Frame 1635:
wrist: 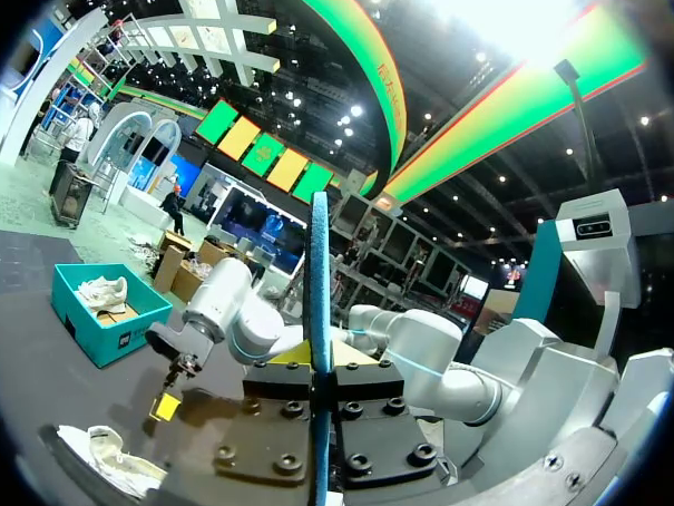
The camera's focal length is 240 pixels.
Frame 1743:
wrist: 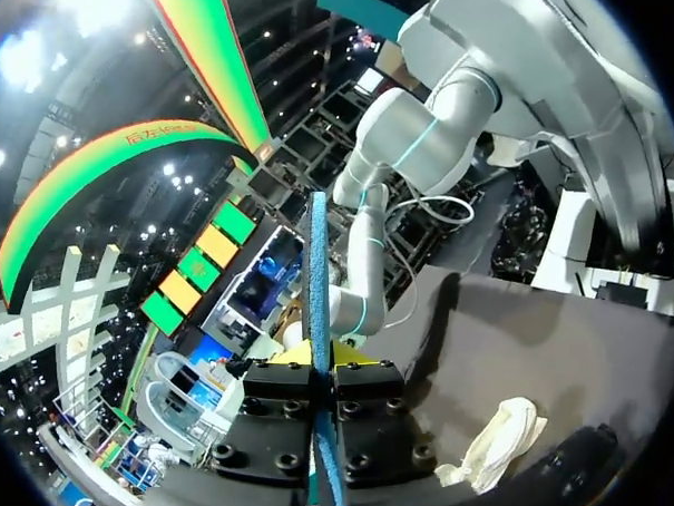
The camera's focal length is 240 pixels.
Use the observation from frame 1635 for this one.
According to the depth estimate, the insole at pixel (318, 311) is 10 cm from the camera.
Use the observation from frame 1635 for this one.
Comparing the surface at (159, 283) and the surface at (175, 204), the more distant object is the surface at (175, 204).
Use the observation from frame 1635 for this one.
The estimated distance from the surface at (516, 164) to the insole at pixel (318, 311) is 603 cm.
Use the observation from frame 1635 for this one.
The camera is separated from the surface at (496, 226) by 625 cm.
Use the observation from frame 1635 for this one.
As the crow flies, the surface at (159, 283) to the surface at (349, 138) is 613 cm.
